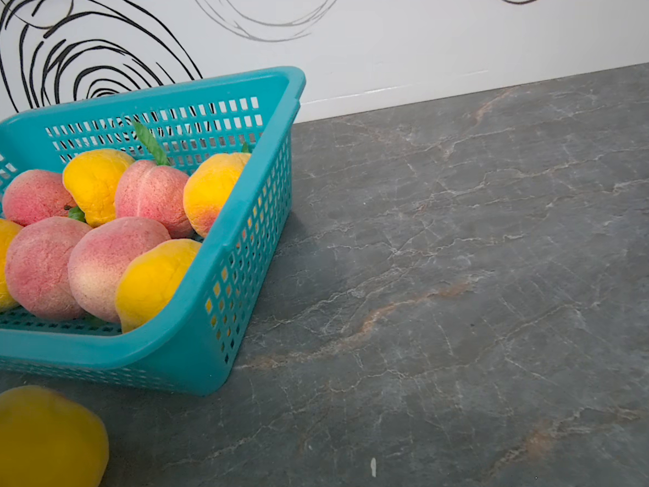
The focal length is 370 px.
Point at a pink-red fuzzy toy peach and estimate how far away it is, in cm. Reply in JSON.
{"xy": [106, 250], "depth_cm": 25.6}
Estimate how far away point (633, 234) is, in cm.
25.5
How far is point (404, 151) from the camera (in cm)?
38.0
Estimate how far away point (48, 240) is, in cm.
29.0
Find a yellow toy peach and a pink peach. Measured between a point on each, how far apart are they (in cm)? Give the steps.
Yellow toy peach: at (209, 186), depth ≈ 28.6 cm
Pink peach: at (150, 186), depth ≈ 31.0 cm
Offset across the image ≈ 5.6 cm
Depth offset = 31.0 − 28.6 = 2.4 cm
Straight-line distance = √(offset across the image² + depth offset²) = √(5.6² + 2.4²) = 6.1 cm
